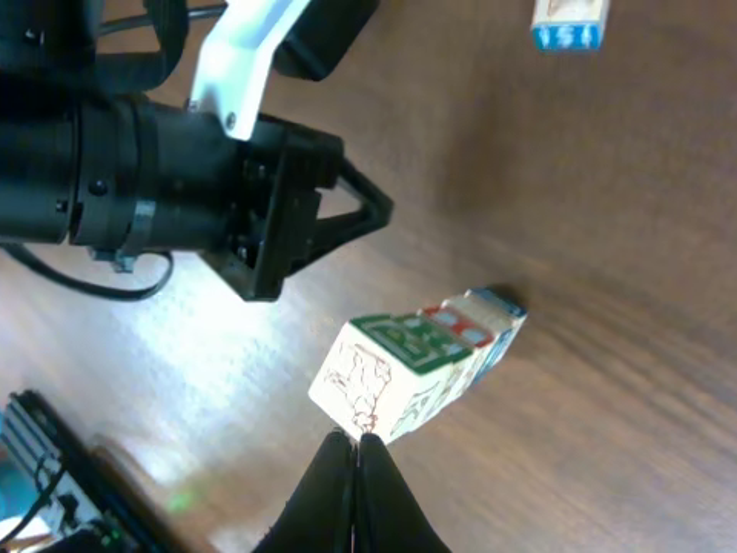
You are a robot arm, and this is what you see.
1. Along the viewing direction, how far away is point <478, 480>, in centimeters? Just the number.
29.4
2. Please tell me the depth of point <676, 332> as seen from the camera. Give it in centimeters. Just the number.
24.7
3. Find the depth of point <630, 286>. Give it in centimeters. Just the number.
25.6
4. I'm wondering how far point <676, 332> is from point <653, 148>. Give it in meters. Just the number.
0.091
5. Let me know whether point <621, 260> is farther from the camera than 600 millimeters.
no
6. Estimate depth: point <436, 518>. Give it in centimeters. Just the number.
30.7
